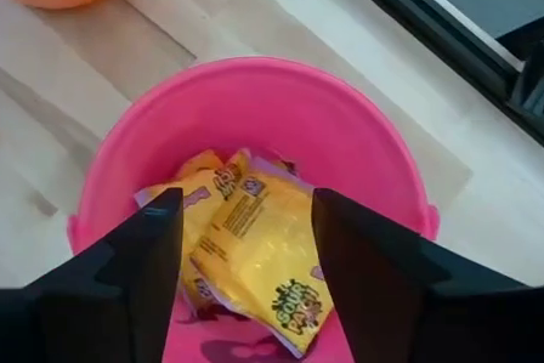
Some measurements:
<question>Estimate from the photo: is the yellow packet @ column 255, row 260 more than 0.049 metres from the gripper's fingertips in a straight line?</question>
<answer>yep</answer>
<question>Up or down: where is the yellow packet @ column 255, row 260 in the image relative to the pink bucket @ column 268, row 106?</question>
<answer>down</answer>
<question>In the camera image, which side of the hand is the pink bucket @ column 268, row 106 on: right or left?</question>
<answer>right</answer>
